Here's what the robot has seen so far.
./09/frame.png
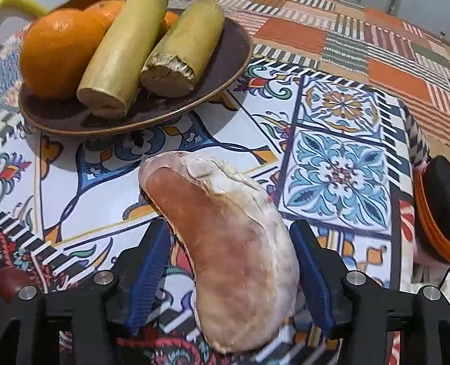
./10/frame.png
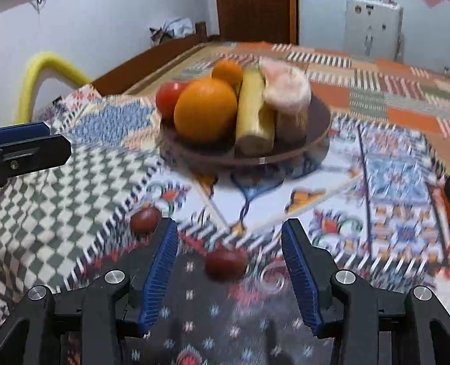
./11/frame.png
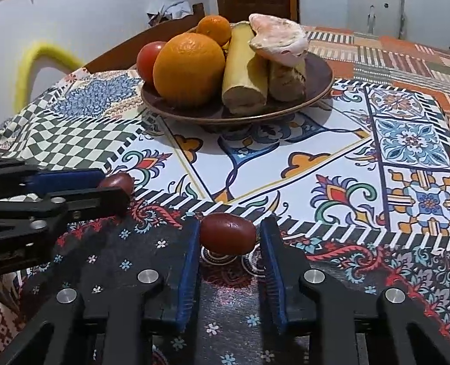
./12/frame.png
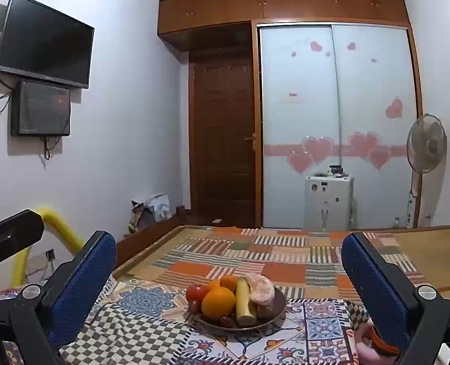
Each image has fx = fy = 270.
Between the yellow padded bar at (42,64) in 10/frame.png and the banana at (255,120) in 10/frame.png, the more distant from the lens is the yellow padded bar.
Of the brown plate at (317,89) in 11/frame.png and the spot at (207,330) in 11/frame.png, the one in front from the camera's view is the spot at (207,330) in 11/frame.png.
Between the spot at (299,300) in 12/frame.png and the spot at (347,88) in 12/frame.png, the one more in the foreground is the spot at (299,300) in 12/frame.png.
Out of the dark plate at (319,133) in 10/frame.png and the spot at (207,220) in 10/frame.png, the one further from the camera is the dark plate at (319,133) in 10/frame.png.
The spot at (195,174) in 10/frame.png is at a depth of 266 mm.
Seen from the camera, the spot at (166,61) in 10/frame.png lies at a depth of 1114 mm.
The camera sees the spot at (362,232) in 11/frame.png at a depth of 141 mm.
